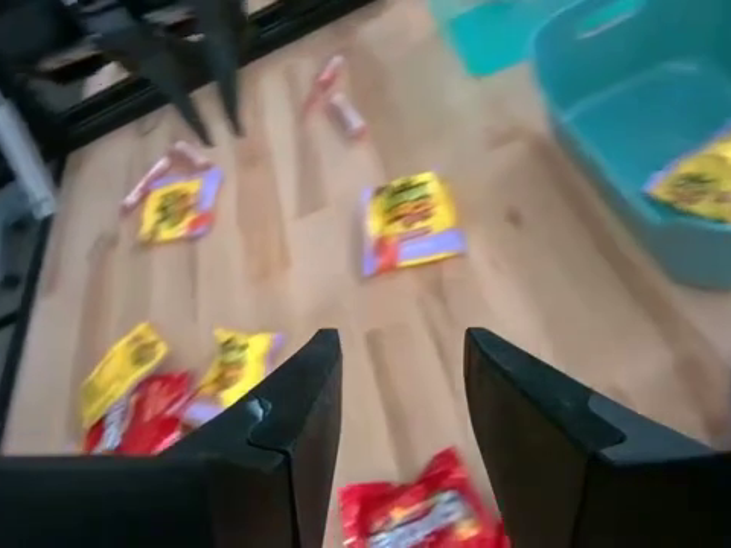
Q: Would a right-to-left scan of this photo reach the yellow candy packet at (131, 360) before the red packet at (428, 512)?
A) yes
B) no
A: B
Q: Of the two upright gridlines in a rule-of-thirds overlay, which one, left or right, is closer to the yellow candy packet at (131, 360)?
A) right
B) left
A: B
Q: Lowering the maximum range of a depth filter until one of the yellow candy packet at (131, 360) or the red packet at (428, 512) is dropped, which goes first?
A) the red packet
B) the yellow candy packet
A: B
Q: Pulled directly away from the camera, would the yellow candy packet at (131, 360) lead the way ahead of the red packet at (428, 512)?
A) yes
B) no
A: A
